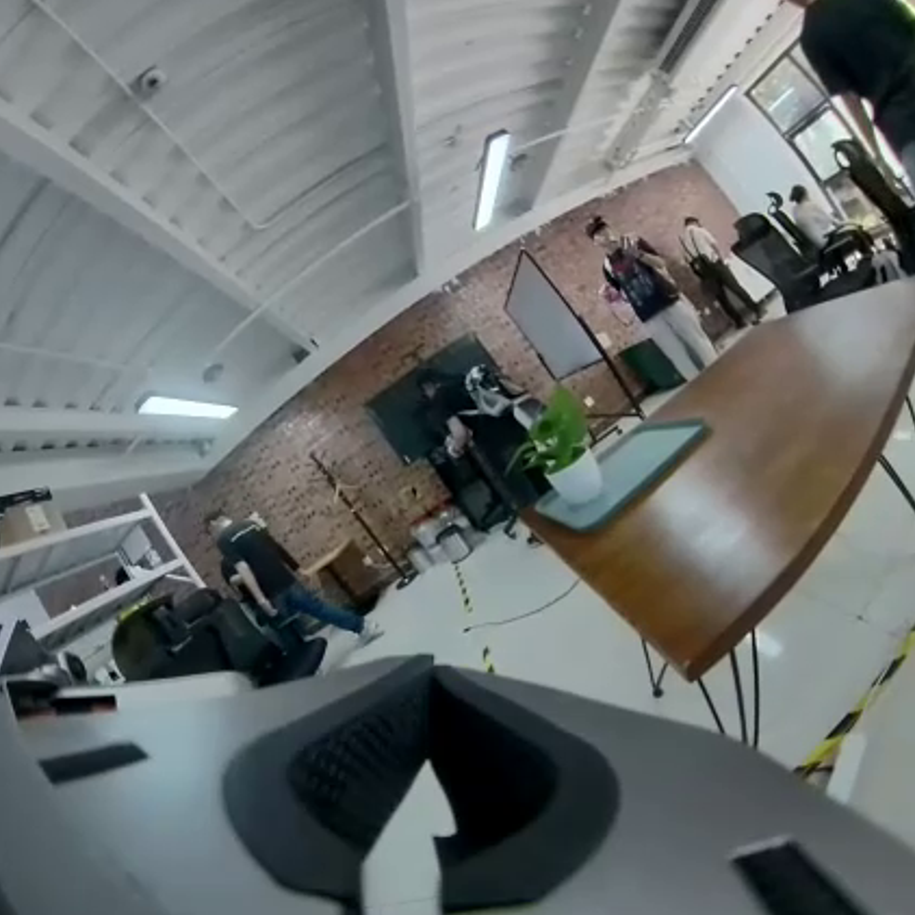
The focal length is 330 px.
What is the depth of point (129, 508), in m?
3.263
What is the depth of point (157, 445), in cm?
311.0
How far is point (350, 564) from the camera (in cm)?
380.9
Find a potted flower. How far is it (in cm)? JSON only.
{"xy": [556, 449], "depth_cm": 58.6}
